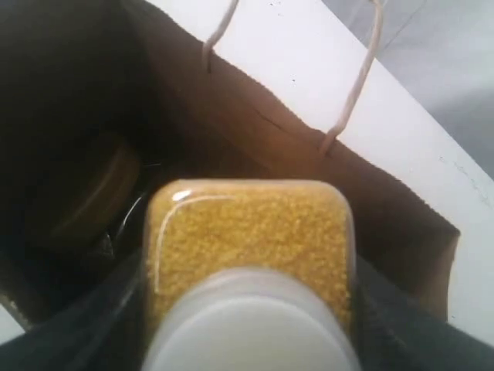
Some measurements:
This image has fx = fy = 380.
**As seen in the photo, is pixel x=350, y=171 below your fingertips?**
no

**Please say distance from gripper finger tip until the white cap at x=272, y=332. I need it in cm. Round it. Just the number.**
5

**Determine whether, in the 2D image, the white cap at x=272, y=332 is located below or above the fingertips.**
below

